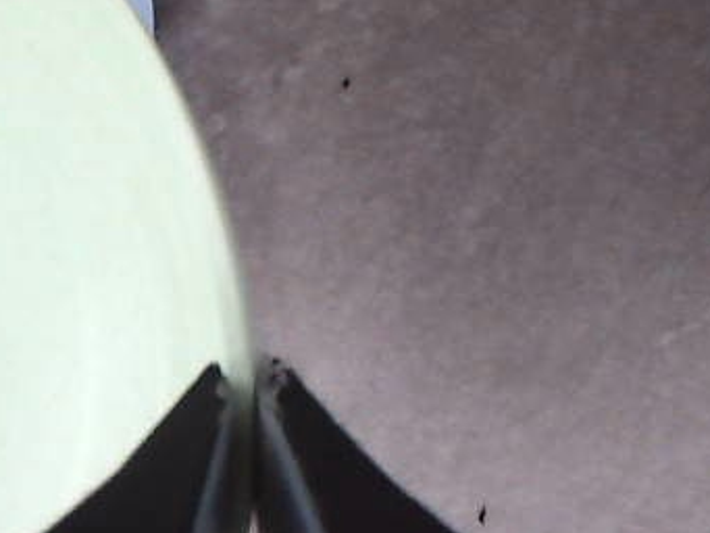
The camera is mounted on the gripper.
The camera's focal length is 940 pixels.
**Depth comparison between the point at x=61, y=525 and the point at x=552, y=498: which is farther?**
The point at x=552, y=498.

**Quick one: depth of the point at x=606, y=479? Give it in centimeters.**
Approx. 33.8 centimeters.

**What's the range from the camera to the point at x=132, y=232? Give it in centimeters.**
Approx. 15.5 centimeters.

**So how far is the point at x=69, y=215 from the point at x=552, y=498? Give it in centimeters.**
Approx. 23.4 centimeters.

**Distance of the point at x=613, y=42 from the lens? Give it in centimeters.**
Approx. 33.8 centimeters.

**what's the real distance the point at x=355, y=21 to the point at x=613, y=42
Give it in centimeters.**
Approx. 9.4 centimeters.

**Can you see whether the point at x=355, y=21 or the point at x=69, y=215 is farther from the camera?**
The point at x=355, y=21.

